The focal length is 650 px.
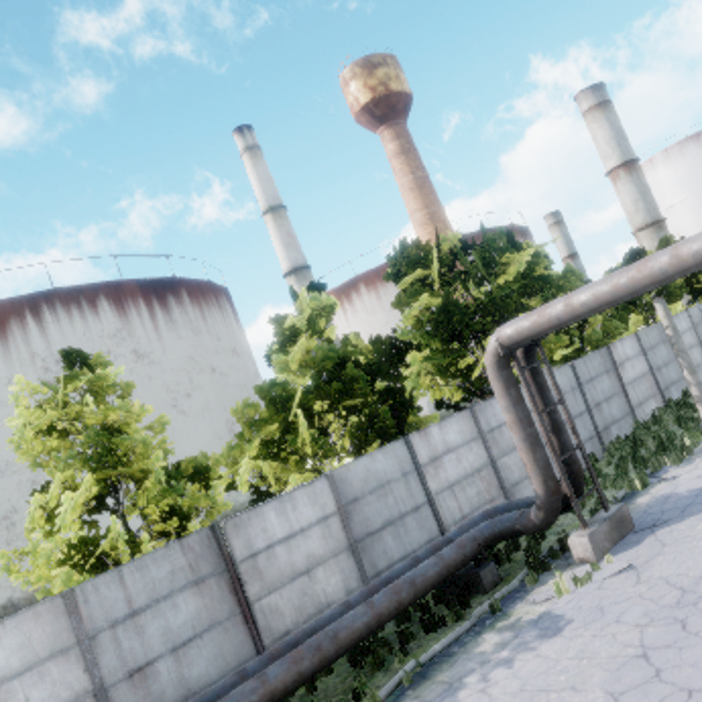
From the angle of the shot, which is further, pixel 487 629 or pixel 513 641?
pixel 487 629

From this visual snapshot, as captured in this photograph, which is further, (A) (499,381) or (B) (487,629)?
(A) (499,381)

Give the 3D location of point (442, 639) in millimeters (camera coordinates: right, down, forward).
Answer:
(1836, 5515, 12546)

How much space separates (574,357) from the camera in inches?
1253

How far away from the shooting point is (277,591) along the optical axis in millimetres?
15009

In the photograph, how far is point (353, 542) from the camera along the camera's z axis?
1630 cm

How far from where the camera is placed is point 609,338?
31.6m

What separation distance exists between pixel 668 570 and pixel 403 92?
70.2 m

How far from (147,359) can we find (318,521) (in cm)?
6835

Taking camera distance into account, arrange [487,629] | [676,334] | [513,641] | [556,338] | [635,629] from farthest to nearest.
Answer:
[556,338] > [676,334] > [487,629] > [513,641] > [635,629]

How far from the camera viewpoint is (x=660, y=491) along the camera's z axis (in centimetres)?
1594

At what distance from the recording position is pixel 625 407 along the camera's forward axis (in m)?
24.9

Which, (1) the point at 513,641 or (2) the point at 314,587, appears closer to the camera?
(1) the point at 513,641

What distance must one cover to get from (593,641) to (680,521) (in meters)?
4.70

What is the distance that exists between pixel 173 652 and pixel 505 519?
23.9 ft

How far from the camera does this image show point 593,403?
23.7 meters

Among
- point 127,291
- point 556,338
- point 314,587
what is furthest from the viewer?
point 127,291

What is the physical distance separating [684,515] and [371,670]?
24.0ft

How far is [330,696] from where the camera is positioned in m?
12.8

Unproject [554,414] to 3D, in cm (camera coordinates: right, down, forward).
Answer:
(478, 148, 1459)

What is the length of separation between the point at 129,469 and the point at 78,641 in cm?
368

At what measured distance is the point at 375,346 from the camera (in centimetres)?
2449

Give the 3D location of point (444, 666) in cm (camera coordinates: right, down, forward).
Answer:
(175, 560, 1168)
